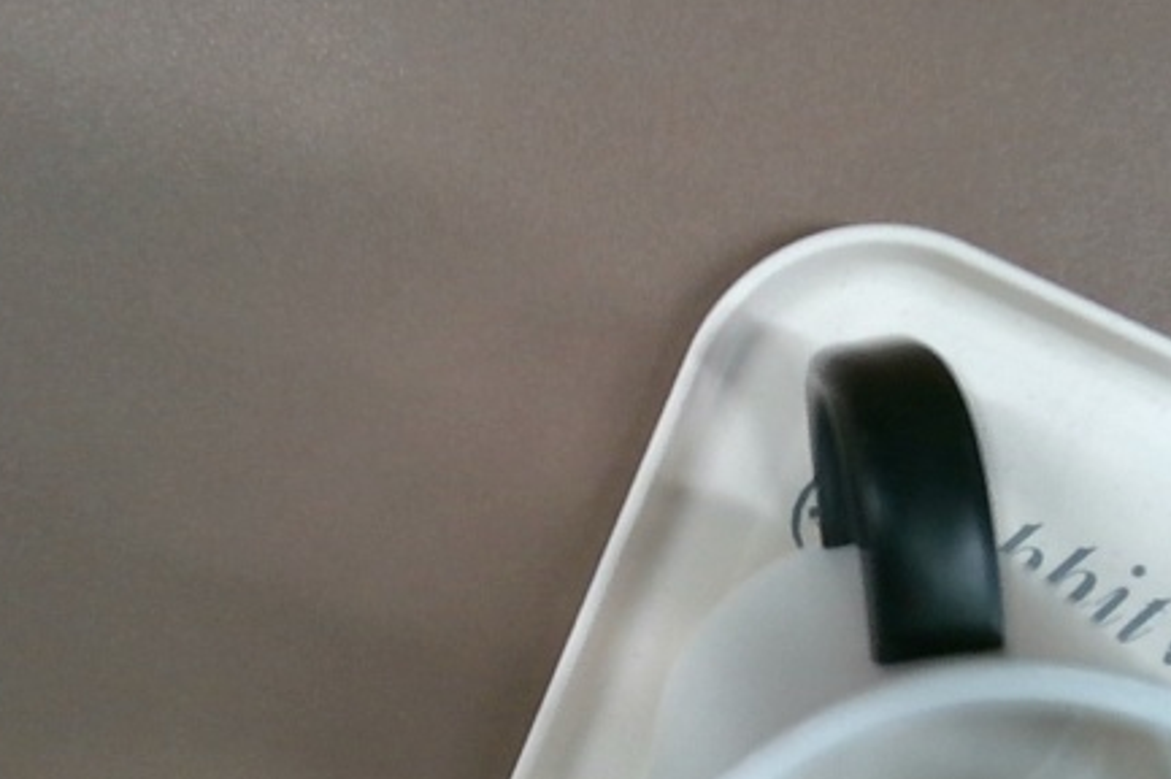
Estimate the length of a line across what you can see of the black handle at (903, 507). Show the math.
Actual size ~ 4.0 cm
Edges: (880, 341), (925, 655)
Size in the image = sqrt((925 - 880)**2 + (655 - 341)**2) = 317 px
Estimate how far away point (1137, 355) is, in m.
0.18
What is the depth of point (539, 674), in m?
0.20
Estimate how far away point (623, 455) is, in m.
0.19
